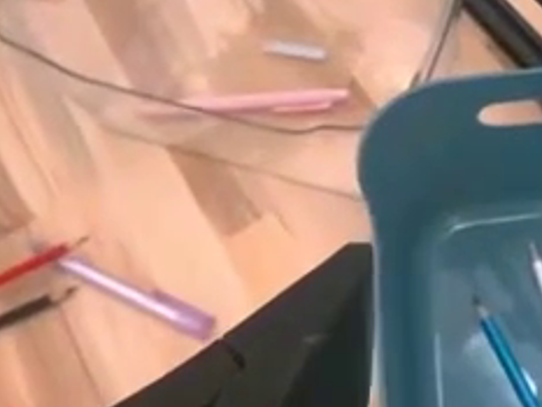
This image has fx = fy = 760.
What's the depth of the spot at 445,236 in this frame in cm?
44.2 centimetres
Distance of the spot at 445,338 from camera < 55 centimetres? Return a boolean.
True
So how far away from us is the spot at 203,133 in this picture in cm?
52.3 centimetres
